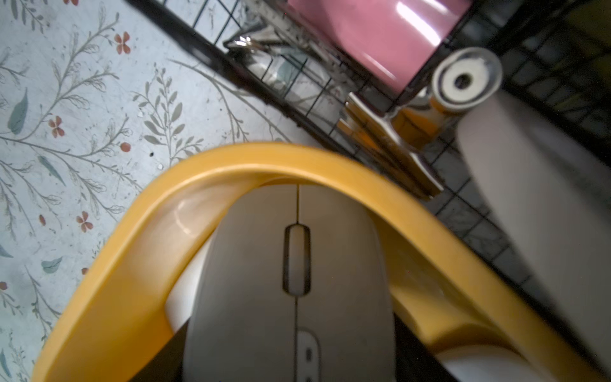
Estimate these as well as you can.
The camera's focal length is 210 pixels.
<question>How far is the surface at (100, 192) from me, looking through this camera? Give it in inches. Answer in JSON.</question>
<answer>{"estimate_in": 6}</answer>
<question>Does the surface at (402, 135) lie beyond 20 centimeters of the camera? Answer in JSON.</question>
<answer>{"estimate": false}</answer>
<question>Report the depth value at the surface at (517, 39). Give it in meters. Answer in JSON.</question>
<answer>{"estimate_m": 0.07}</answer>
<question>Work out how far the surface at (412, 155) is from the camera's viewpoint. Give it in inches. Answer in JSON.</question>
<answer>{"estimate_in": 3}</answer>
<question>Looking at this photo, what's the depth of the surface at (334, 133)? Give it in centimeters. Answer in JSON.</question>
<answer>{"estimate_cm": 10}</answer>
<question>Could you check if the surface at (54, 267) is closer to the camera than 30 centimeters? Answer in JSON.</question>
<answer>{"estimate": true}</answer>
